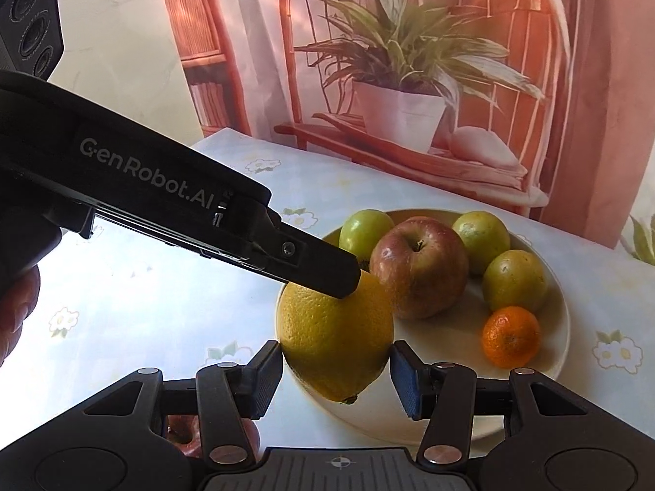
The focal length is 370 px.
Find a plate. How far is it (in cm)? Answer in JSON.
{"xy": [449, 336], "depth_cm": 23.0}
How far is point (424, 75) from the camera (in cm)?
39.1
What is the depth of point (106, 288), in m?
0.315
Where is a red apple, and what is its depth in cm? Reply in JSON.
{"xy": [419, 262], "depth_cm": 20.8}
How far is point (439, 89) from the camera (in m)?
0.393
